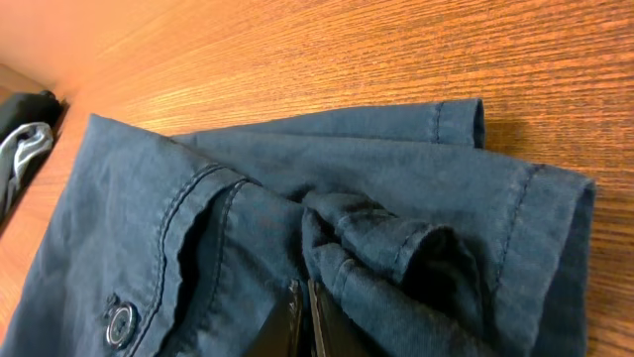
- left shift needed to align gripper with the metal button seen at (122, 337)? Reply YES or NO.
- YES
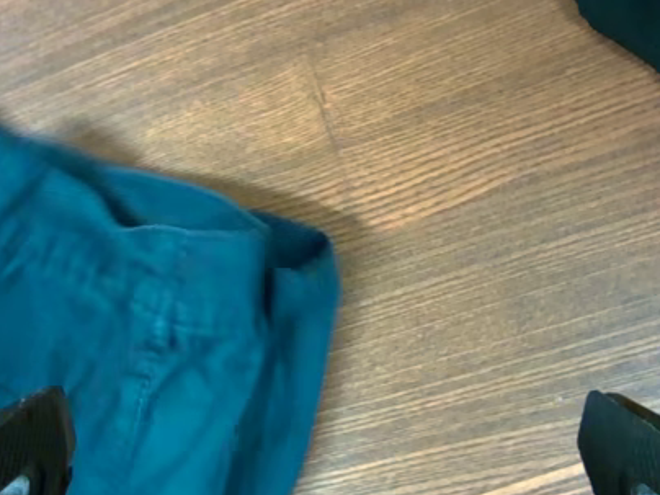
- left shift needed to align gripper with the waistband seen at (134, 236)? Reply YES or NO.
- YES
